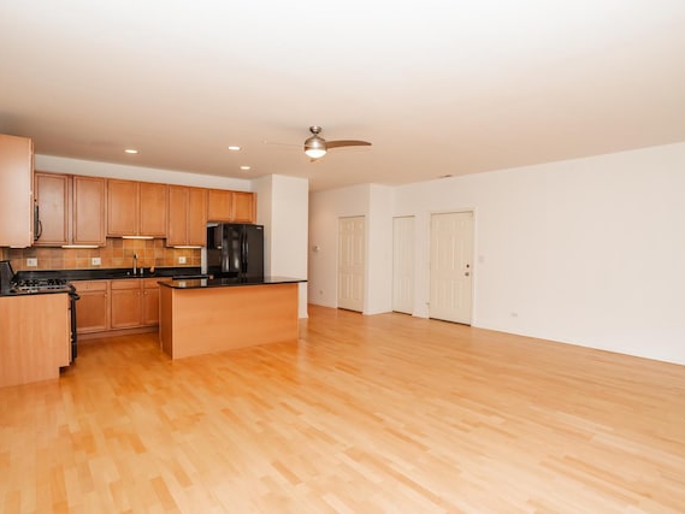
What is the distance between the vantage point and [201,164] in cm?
613

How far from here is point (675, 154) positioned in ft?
15.9

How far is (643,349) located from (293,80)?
5270 mm

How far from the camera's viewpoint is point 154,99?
11.3 feet

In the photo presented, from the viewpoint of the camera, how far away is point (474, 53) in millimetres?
2625

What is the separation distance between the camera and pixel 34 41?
247 cm

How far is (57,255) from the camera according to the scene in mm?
5726

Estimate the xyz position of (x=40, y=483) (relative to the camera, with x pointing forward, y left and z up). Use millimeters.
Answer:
(2203, 1688, -1263)

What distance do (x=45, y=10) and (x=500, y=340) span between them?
6.02 meters

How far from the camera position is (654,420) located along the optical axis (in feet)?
10.6

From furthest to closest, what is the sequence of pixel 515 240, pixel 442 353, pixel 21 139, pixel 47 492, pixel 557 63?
pixel 515 240
pixel 442 353
pixel 21 139
pixel 557 63
pixel 47 492

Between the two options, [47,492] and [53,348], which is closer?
[47,492]

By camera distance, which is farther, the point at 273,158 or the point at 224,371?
the point at 273,158

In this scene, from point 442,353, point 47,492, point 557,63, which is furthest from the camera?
point 442,353

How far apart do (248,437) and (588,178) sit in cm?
540

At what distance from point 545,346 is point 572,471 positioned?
3.45m

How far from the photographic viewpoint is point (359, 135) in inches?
178

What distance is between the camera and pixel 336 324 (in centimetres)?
691

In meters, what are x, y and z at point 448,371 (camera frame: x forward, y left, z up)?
(4.39, -1.15, -1.25)

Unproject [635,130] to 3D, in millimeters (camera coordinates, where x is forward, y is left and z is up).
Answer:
(4305, -3094, 1339)

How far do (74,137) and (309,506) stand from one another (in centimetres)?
478

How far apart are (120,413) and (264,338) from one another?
239cm
